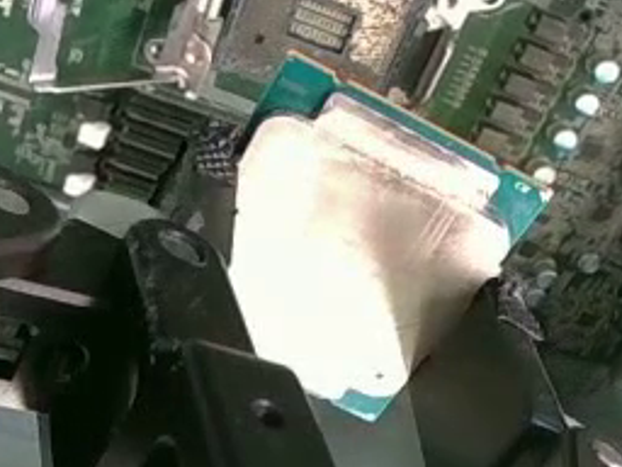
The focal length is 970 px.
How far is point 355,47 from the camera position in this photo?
32.1cm

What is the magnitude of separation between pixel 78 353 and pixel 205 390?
2.9 cm

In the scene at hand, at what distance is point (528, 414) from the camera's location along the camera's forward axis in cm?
12.1

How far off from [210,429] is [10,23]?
269mm

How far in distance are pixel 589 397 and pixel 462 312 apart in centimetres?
21.8

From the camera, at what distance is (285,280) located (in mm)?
144

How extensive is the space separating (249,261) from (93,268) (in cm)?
3.6

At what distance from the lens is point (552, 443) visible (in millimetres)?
119

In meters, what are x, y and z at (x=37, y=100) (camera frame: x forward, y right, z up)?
(0.333, -0.094, 0.045)

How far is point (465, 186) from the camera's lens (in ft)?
0.47

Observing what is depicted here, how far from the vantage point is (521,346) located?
13.5cm

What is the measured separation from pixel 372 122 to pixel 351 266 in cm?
2.1

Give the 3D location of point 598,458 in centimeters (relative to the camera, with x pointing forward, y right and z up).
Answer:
(11.5, 3.4, -2.7)

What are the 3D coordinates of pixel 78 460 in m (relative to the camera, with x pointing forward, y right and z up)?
(0.103, -0.025, -0.025)

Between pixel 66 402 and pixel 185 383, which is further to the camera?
pixel 66 402

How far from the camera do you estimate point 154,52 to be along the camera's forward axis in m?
0.33

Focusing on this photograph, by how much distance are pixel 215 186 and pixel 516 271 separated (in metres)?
0.25

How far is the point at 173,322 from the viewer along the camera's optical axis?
0.320 ft

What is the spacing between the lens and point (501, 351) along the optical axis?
13.5cm
